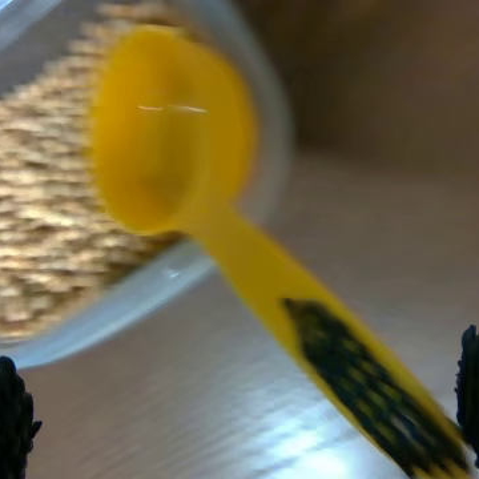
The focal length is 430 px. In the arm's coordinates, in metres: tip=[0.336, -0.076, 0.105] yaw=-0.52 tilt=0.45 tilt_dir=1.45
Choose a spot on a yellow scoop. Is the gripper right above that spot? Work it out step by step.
Yellow scoop: at (173, 139)
Where the gripper would land: (273, 307)
Offset right in the picture ≈ -0.028 m
Offset up in the picture ≈ 0.068 m
Picture right, in the arm's axes = (cos(yaw), sin(yaw)) = (cos(-0.52), sin(-0.52)) = (0.868, -0.497)
Picture up, in the arm's axes = (-sin(yaw), cos(yaw)) = (0.497, 0.868)
Move = offset right · picture right + offset up · picture up = -0.028 · (0.868, -0.497) + 0.068 · (0.497, 0.868) = (0.009, 0.073) m
Target = tip + move = (0.336, -0.076) + (0.009, 0.073) = (0.345, -0.003) m
Length of the move = √(0.009² + 0.073²) = 0.074 m
Lined up (within 0.02 m)? 0.074 ≥ 0.02, so no
